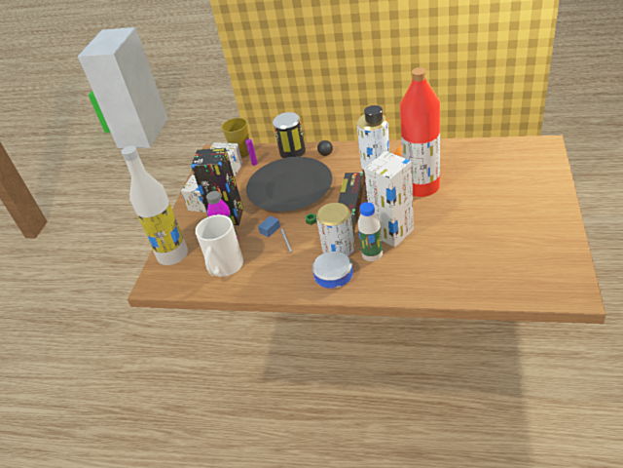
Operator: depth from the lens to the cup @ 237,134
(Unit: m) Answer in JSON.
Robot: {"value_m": 1.62}
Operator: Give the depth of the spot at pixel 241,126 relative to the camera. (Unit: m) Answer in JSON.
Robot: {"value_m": 1.67}
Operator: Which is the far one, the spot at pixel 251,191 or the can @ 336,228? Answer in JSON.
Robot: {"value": "spot at pixel 251,191"}
